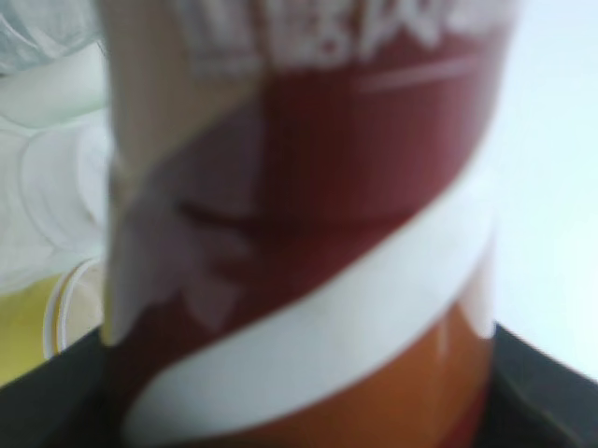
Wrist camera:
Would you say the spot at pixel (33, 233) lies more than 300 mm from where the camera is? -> no
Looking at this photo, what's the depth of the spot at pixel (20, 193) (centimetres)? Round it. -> 14 cm
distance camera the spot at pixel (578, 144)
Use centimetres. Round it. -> 42 cm
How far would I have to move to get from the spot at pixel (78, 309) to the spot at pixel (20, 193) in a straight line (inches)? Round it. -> 4 in
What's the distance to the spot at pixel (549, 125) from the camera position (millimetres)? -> 417 mm
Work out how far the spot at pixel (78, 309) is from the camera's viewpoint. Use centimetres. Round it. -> 22 cm
